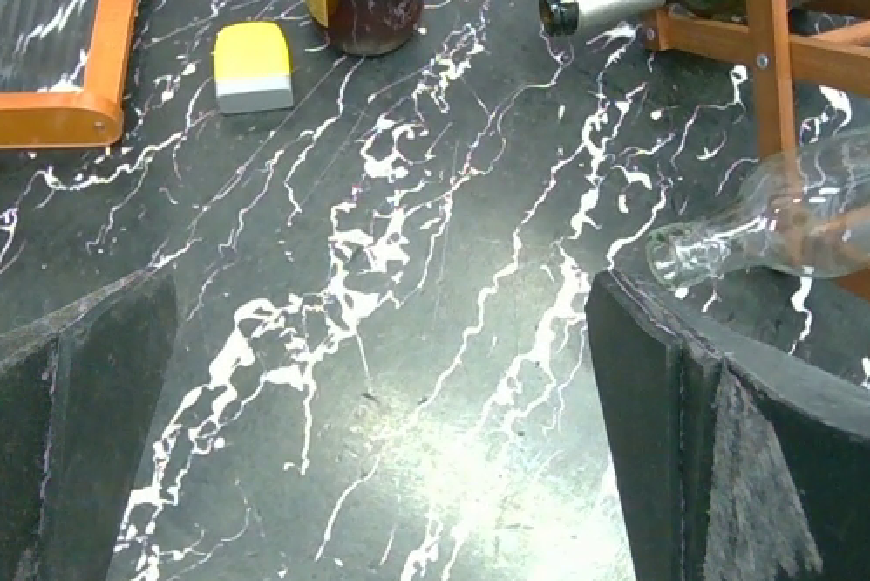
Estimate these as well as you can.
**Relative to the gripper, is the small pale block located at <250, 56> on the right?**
Nope.

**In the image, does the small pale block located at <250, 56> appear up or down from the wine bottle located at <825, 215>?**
up

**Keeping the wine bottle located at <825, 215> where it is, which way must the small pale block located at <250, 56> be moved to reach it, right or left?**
right

